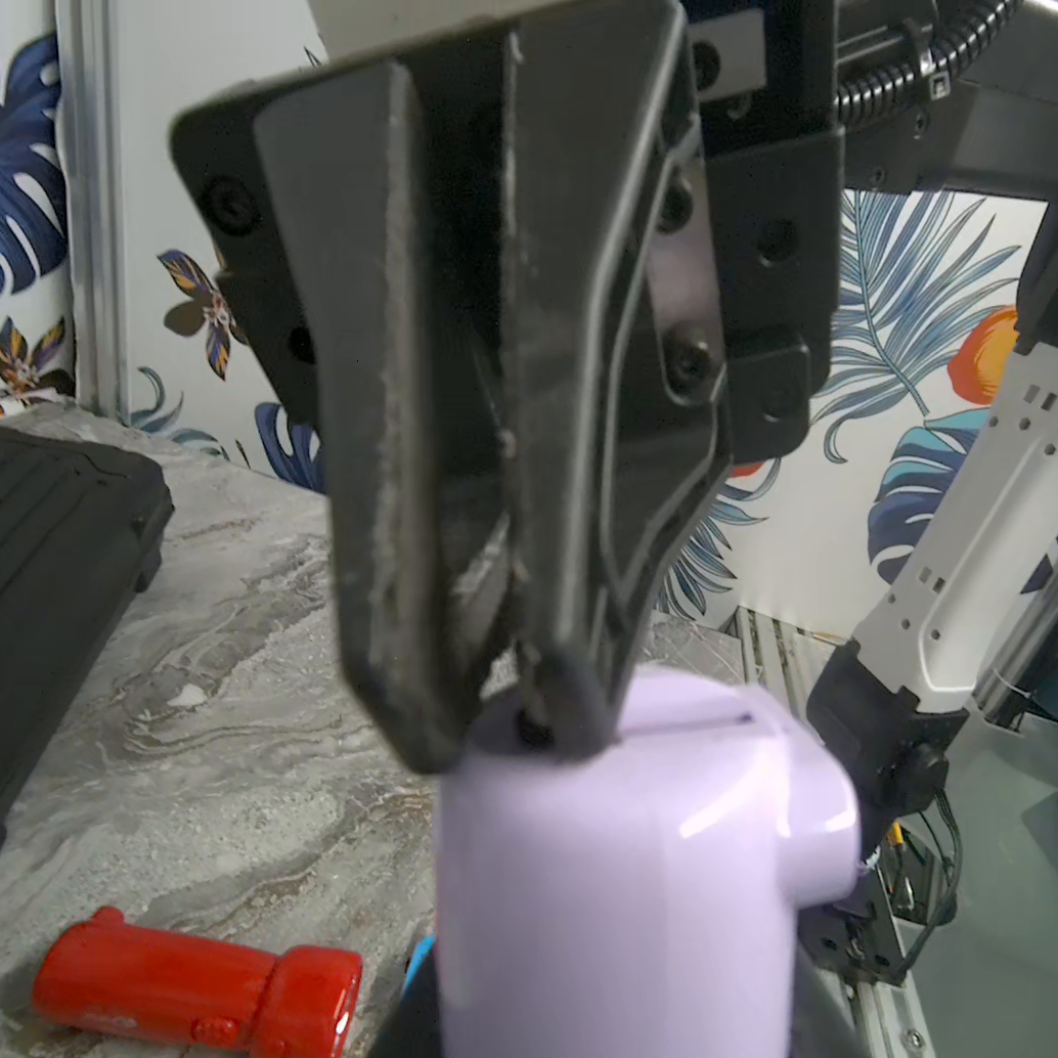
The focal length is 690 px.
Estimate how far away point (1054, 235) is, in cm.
31.4
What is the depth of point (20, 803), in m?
0.351
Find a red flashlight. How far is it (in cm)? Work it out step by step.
Pixel: (141, 982)
Edges: (49, 952), (350, 1021)
Apparent span = sqrt((350 - 49)**2 + (1021 - 952)**2) = 309 px
True span ~ 12.3 cm
Distance = focal length * true span / apparent span = 690 * 12.3 / 309 = 27.5 cm
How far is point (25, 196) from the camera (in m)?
0.628
